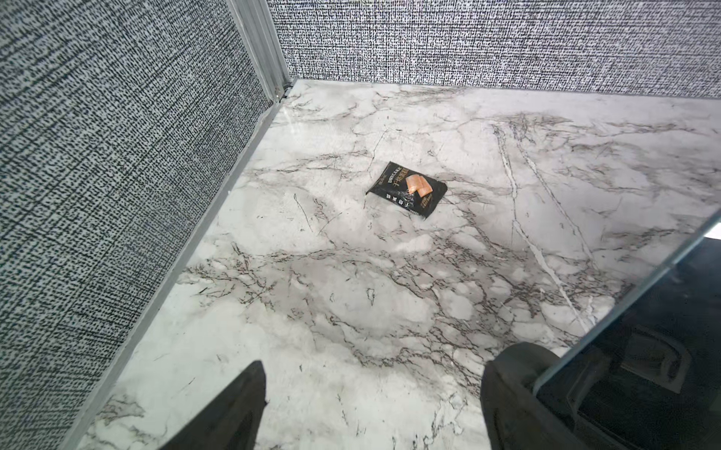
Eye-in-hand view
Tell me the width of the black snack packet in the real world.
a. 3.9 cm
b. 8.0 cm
a.
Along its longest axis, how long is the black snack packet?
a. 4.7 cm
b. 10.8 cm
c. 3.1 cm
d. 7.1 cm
d.
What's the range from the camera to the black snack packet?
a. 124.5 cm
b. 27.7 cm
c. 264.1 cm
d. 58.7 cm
b.
